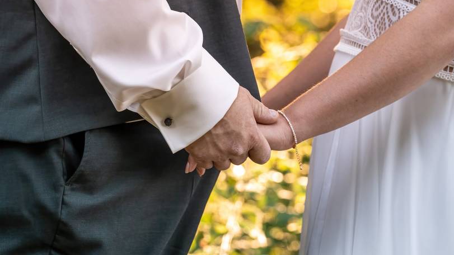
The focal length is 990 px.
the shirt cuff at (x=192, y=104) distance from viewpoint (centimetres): 114
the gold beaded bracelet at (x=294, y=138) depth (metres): 1.23
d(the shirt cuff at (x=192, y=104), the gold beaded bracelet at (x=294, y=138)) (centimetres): 16
